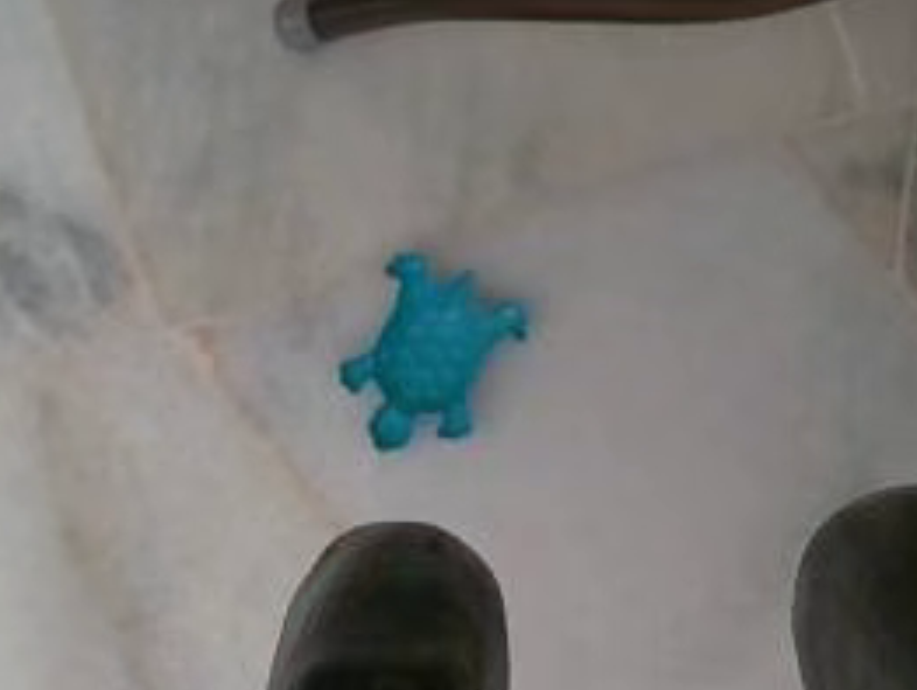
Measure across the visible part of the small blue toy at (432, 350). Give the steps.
Physical size ~ 9.1 cm
Edges: (385, 448), (469, 275)
Size in the image = sqrt((469 - 385)**2 + (448 - 275)**2) = 192 px
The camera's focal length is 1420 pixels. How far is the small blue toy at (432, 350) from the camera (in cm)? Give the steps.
Depth = focal length * physical size / size in the image = 1420 * 9.1 / 192 = 67.3 cm
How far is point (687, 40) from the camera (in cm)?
70.3
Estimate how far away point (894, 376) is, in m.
0.694
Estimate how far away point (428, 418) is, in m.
0.668
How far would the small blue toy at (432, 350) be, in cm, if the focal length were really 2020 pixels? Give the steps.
Depth = focal length * physical size / size in the image = 2020 * 9.1 / 192 = 95.7 cm
